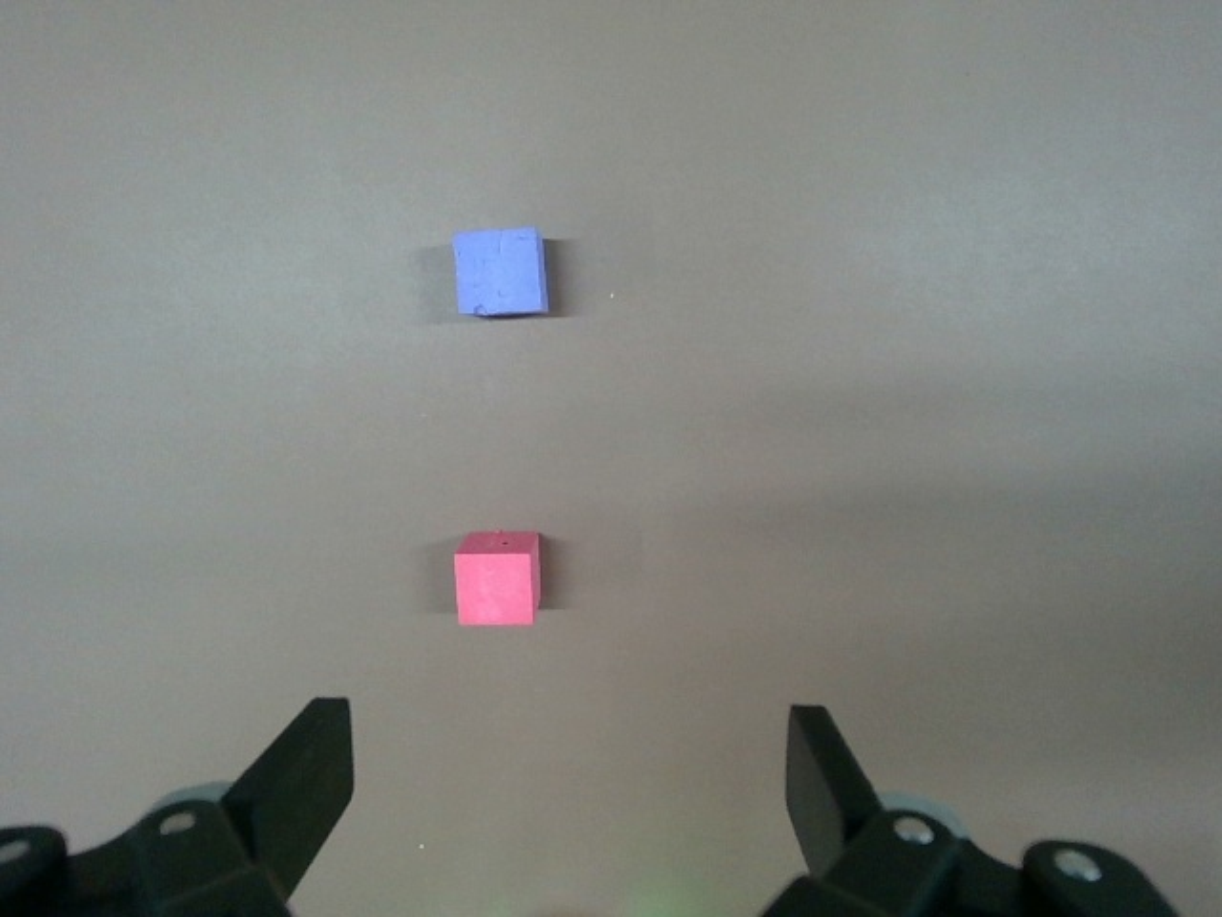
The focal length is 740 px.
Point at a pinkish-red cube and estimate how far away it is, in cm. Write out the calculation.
Location: (499, 579)
Edges: (497, 532), (497, 625)
Span in the image = 625 - 532 = 93 px
Real span ≈ 7.8 cm
Depth = focal length * real span / span in the image = 740 * 7.8 / 93 = 62.1 cm
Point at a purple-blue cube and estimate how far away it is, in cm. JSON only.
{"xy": [501, 274], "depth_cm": 53.9}
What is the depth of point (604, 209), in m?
0.59
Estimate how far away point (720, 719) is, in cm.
66.6
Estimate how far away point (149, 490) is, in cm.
62.6
